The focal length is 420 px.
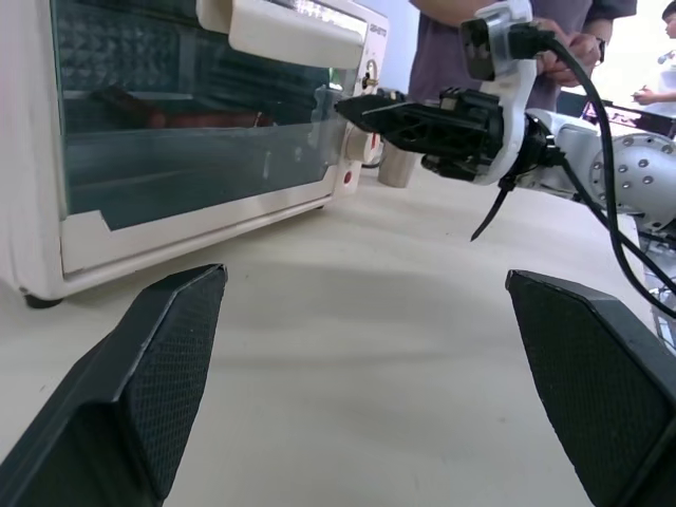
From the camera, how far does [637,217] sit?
0.962 feet

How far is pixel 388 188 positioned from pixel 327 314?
31.8 centimetres

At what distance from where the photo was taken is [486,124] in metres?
0.259

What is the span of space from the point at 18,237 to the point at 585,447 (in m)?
0.226

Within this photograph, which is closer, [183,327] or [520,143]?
[183,327]

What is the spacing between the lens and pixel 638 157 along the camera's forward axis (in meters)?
0.276

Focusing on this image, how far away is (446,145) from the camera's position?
0.268 m

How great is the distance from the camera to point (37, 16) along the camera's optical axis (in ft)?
0.503

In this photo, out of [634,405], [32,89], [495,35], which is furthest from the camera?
[495,35]

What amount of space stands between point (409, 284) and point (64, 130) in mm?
255

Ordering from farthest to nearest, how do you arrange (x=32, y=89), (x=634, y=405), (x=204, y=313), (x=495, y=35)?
(x=495, y=35) > (x=32, y=89) > (x=204, y=313) > (x=634, y=405)

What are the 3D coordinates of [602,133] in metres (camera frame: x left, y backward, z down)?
(-0.171, -0.266, -0.078)

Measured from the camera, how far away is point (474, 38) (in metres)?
0.253

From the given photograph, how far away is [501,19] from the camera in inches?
9.64

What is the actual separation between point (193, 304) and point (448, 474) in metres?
0.165

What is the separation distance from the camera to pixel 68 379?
6.0cm

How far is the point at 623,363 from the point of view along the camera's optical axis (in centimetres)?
6.4

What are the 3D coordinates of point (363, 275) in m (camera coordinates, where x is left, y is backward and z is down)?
(-0.022, -0.347, 0.017)

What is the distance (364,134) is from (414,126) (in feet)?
0.382

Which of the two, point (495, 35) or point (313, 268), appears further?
point (313, 268)

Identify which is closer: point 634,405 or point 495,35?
point 634,405

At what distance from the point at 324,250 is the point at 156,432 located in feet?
1.023

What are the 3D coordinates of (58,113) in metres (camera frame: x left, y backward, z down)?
(0.118, -0.174, -0.060)
